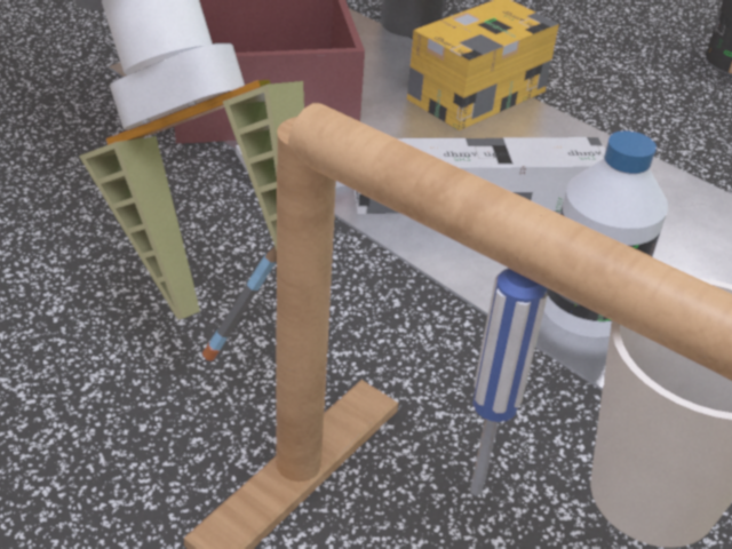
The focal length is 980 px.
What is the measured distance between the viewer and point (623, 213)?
63.0cm

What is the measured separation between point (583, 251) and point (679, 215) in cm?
48.9

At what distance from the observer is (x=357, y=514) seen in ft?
1.868

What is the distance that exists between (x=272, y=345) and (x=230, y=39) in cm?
38.5

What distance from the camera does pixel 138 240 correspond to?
58.2cm

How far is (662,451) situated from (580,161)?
0.452 meters

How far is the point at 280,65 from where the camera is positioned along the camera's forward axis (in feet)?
2.685

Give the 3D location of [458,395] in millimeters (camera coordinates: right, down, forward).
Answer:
(61, 80, 646)

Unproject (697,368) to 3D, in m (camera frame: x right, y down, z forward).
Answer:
(0.138, 0.039, 0.412)

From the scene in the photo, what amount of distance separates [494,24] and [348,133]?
1.750ft

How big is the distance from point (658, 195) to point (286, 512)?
0.313m

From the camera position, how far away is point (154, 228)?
1.890 ft

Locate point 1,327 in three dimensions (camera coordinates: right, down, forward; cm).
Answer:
(-25.2, 3.7, 66.6)

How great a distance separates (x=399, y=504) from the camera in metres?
0.576

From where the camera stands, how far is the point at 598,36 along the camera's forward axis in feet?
3.475

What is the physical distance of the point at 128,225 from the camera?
0.580 m

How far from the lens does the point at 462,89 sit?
0.865 metres
